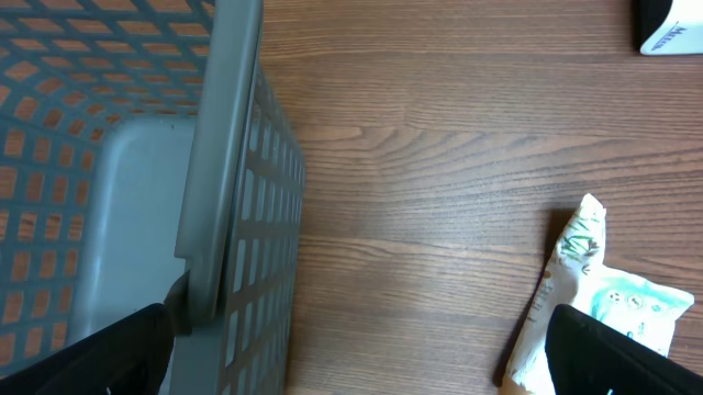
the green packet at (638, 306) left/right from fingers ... Right: 10 inches
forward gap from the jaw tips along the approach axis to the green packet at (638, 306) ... 7 inches
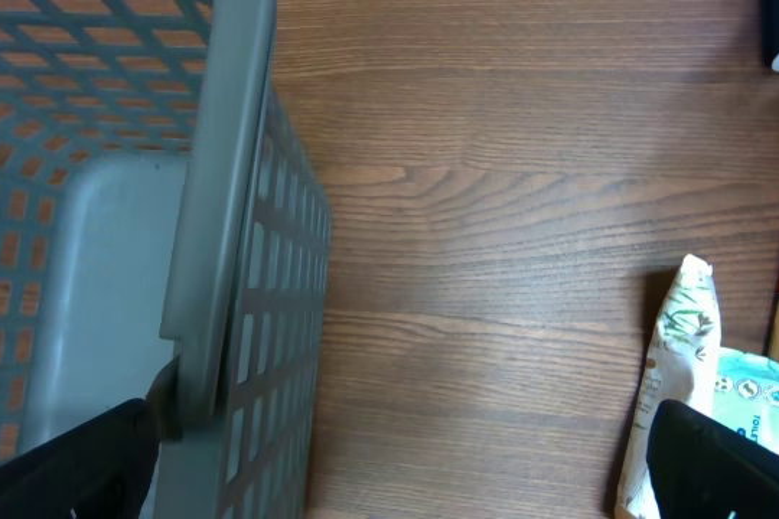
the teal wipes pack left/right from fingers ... Right: 10 inches
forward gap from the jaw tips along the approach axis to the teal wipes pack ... 7 inches
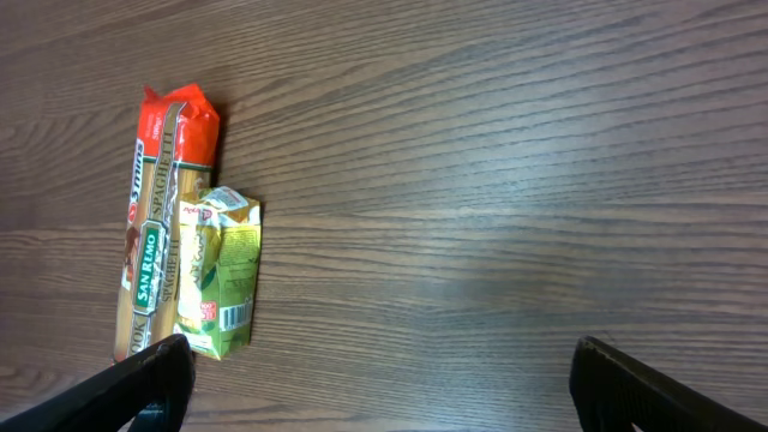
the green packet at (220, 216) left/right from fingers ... Left: 5 inches
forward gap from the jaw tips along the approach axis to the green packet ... 8 inches
